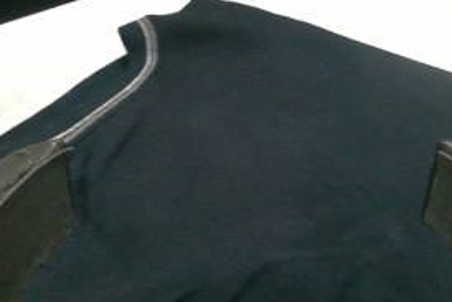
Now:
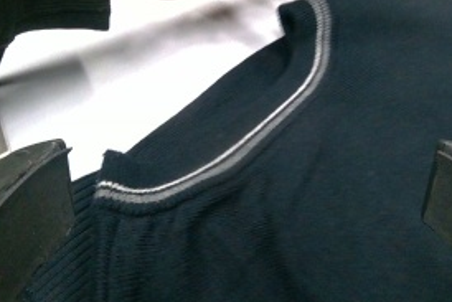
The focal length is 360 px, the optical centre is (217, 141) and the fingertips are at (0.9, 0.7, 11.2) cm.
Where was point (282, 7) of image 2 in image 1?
[120, 29]
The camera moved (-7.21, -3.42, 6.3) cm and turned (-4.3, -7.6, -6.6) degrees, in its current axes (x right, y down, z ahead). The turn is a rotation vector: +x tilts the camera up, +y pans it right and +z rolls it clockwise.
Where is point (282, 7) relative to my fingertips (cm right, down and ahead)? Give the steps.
Same point in image 1: (120, 29)
Lens distortion: small
With the camera's turn undone = (120, 29) rotated by (4.3, 7.6, 6.6) degrees = (183, -6)
Shift in x = 183 - 282 = -99 px
Pixels from centre = 183 - 217 = -34 px
Depth = (focal length × move right - pixels from centre × move ahead) / shift = (360 × (-7.21) - (-34) × 6.3) / (-99) = (-2595.6 - (-214.2)) / (-99) = -2381.4 / (-99) = 24.1 cm
Right of the camera = (x - centre x) × depth / focal length = (282 - 217) × 24.1 / 360 = 4.4 cm
Down from the camera = (y - centre y) × depth / focal length = (7 - 141) × 24.1 / 360 = -9.0 cm
From the fingertips = (right, down, depth) - fingertips = (4.4, -9.0, 24.1) - (0.9, 0.7, 11.2) = (3.5, -9.7, 12.9) cm
Is that point where the fingertips would close? no
